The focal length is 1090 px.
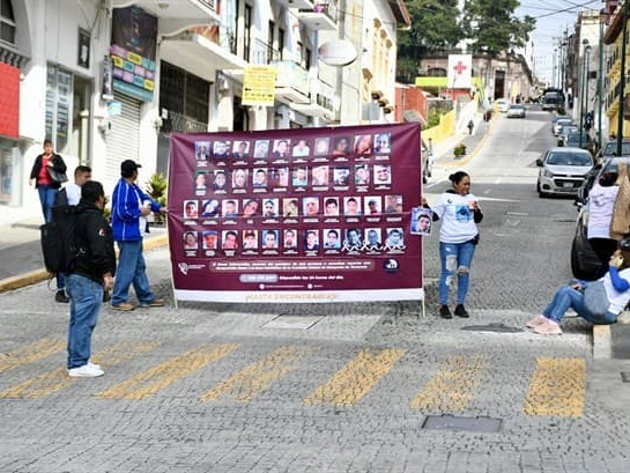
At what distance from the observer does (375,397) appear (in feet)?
27.4

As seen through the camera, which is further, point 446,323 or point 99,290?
point 446,323

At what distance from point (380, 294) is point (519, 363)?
2.96m

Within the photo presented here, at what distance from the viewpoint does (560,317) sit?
11242mm

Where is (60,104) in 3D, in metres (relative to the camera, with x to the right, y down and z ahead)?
(-5.47, -2.84, 23.42)

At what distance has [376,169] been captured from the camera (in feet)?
40.7

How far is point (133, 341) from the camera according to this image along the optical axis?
10947 millimetres

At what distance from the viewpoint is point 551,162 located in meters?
33.7

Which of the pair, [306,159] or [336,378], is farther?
[306,159]

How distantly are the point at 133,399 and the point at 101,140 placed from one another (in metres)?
17.7

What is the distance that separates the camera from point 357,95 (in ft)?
187

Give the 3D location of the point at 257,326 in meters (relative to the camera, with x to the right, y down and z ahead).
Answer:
(-0.63, 0.99, 11.96)

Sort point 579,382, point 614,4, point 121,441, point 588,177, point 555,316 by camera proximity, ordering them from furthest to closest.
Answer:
point 614,4
point 588,177
point 555,316
point 579,382
point 121,441

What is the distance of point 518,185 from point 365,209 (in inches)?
1167

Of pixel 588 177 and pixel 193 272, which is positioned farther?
pixel 588 177

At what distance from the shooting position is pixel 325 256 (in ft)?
41.4

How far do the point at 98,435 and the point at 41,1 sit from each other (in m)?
16.4

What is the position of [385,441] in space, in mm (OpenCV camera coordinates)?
(449, 1304, 6963)

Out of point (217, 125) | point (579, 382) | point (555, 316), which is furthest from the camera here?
point (217, 125)

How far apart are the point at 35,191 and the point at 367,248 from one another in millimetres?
11805

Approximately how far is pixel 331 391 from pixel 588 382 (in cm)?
218

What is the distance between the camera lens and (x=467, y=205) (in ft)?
40.4

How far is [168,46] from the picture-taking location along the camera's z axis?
29.4 meters
